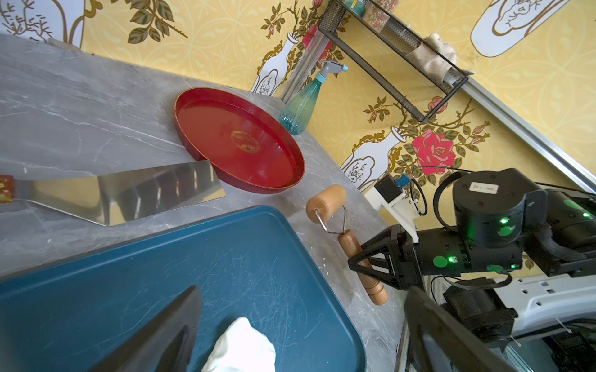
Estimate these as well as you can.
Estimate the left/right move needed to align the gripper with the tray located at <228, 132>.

Left by 15.9 centimetres.

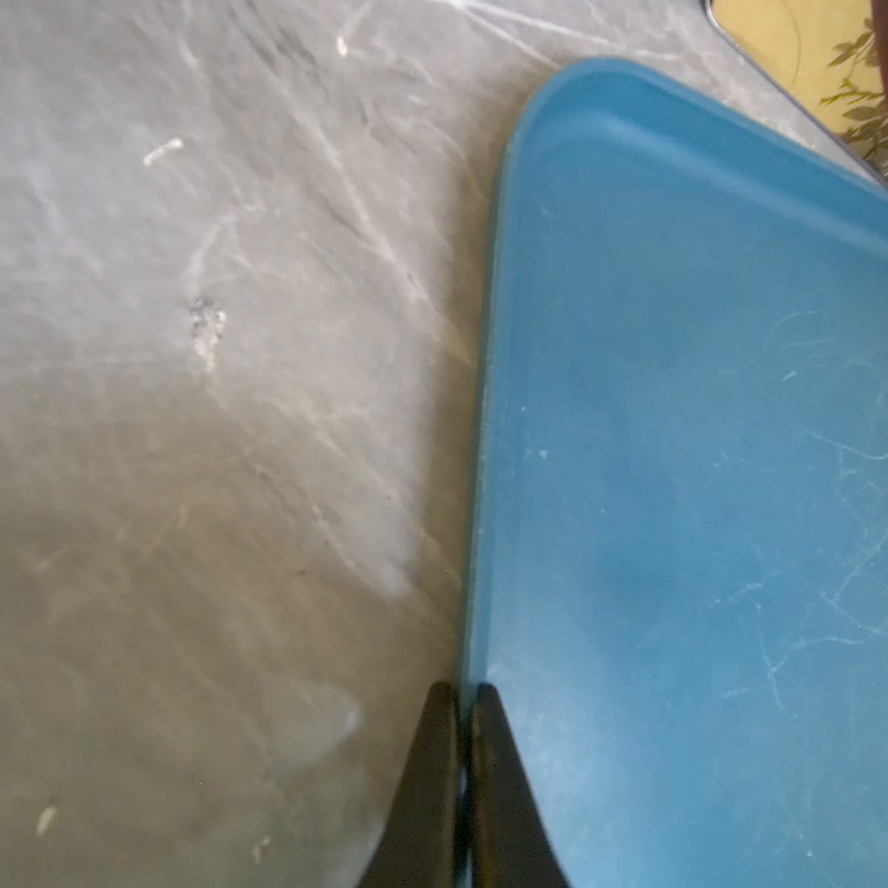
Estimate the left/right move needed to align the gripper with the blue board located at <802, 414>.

Right by 9.9 centimetres.

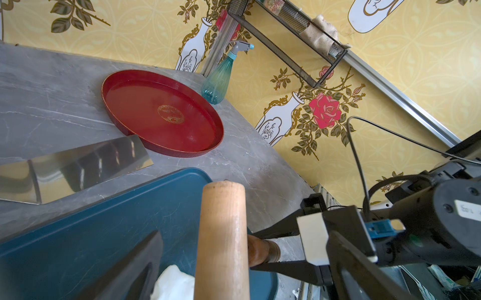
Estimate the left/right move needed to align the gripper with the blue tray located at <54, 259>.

Left by 20.3 centimetres.

